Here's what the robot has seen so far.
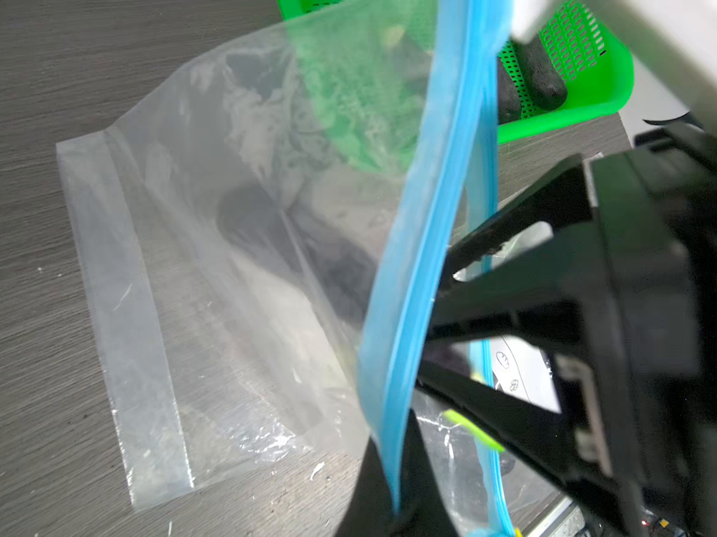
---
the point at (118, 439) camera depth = 25.0 centimeters
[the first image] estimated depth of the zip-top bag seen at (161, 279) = 26.1 centimeters
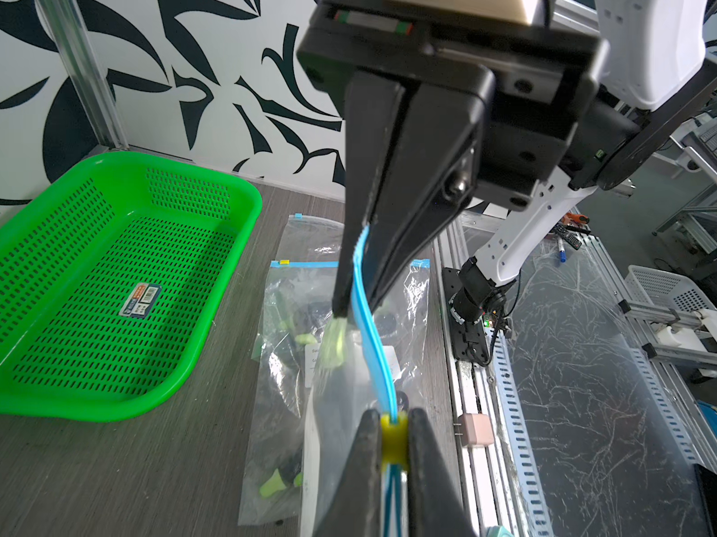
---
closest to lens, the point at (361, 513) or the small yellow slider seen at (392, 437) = the point at (361, 513)
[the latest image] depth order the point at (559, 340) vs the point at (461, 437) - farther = the point at (559, 340)
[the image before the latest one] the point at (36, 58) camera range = 26.2 centimeters
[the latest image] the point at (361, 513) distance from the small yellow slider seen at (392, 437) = 2.6 centimeters
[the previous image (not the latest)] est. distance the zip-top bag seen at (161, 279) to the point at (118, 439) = 11.4 centimeters
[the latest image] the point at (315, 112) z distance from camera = 63.4 centimeters
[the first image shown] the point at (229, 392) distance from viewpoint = 26.2 centimeters
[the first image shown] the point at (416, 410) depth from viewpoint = 26.7 centimeters
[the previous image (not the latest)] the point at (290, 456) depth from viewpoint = 27.7 centimeters
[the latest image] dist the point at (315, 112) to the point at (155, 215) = 35.0 centimeters
